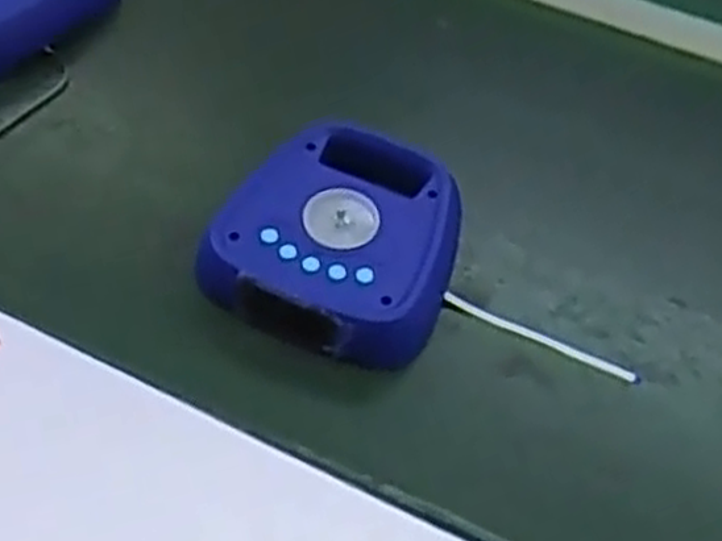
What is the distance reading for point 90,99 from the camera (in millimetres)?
787

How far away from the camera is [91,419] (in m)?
0.612

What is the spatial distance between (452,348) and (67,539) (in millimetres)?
264

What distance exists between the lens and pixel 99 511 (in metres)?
0.581

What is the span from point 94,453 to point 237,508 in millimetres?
94

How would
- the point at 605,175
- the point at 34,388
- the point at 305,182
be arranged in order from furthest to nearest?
the point at 605,175
the point at 305,182
the point at 34,388

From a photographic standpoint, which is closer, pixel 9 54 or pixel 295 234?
pixel 295 234

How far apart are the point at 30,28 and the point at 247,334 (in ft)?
1.073

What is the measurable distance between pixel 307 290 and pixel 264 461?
115 mm

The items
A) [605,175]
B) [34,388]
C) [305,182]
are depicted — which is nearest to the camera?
[34,388]

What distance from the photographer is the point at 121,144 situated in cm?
76.0

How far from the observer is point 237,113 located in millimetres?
794

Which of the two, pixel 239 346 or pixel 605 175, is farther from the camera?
pixel 605 175

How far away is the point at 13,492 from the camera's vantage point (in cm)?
58.9

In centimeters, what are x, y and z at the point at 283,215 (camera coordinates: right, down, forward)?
(-5.2, -3.7, 67.7)

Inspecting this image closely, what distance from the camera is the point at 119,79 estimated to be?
2.624 ft

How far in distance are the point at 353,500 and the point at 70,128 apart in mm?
376

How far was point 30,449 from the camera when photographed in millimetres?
602

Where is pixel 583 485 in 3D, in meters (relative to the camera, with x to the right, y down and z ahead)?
(0.138, 0.133, 0.632)

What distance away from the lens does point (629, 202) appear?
2.939 ft

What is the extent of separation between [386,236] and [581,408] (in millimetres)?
168

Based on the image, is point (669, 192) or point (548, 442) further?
point (669, 192)

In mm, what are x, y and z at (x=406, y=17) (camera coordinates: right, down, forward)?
(38, -212, 839)
